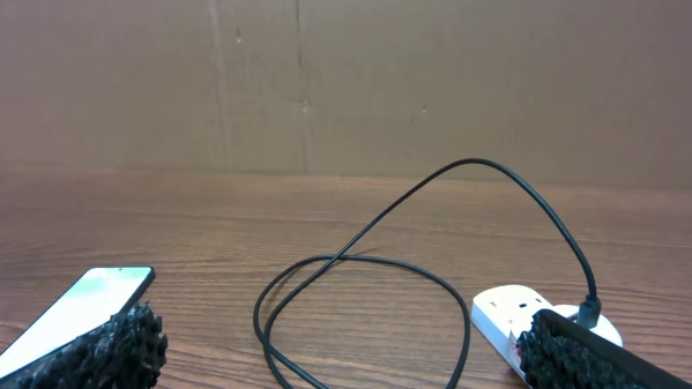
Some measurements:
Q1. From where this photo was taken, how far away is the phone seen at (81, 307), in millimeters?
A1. 357 mm.

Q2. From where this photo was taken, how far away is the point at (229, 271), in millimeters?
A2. 413 mm.

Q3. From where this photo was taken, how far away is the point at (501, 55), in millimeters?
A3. 533 mm.

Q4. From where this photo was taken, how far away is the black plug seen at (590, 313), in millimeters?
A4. 244 mm.

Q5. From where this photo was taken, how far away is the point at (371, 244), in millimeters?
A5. 455 mm.

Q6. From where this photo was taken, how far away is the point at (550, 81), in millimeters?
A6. 536 mm.

